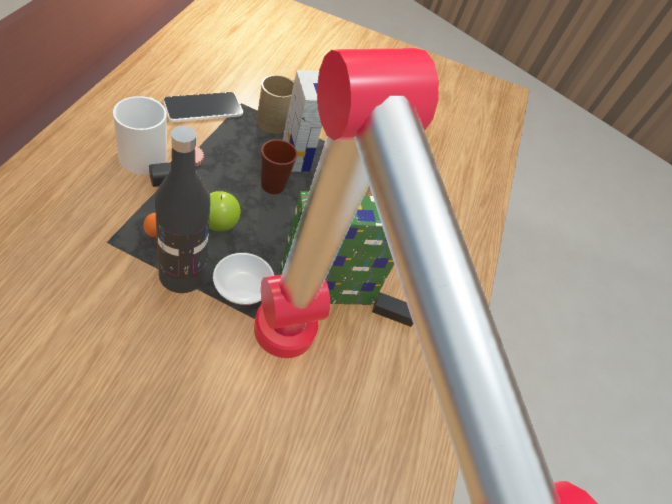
distance from camera to the box at (303, 119): 97.6 cm
the mug at (140, 142) camera depth: 92.5 cm
measured depth of the bowl at (241, 277): 89.3 cm
sensor-to-spot at (168, 260) distance: 78.7 cm
the spot at (253, 101) vs the block at (392, 309) closest: The block at (392, 309)
